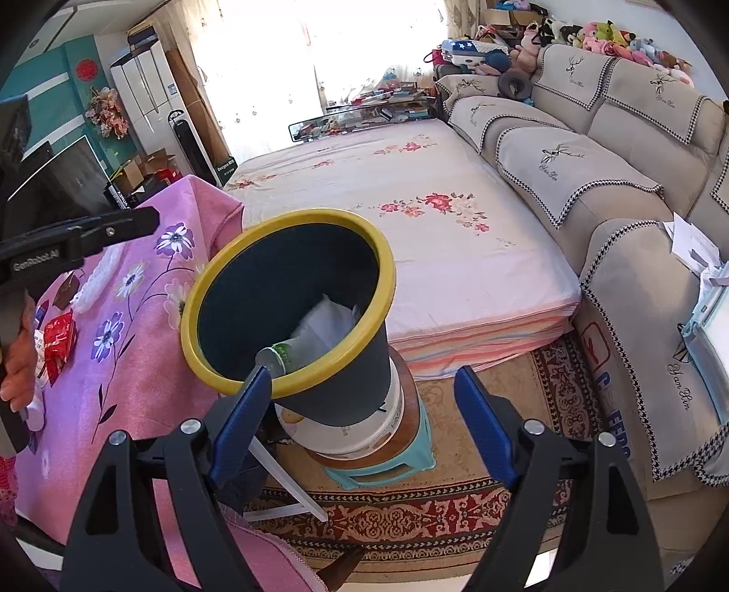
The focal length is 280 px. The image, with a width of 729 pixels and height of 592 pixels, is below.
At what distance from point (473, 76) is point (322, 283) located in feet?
6.437

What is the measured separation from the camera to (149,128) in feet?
5.180

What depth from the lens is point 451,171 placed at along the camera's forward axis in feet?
4.190

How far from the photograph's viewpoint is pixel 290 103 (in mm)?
2140

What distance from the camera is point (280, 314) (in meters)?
0.407

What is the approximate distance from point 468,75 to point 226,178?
2.260 m

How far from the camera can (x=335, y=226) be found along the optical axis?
0.319 metres

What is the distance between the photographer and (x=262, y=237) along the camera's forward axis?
33.8 centimetres

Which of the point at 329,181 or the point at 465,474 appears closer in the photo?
the point at 465,474

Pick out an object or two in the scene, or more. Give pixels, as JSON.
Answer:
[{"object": "glossy red wrapper", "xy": [58, 339]}]

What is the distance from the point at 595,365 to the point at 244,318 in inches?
37.04

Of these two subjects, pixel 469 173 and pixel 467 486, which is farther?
pixel 469 173

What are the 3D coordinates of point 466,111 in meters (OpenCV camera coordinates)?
(0.626, -1.115, 1.317)

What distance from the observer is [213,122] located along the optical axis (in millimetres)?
2038

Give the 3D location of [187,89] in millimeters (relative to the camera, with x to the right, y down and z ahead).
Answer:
(-1635, -1954, 1678)

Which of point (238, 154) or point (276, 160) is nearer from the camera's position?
point (276, 160)

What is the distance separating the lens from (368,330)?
20.6 cm

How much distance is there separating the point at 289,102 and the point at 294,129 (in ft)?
1.130
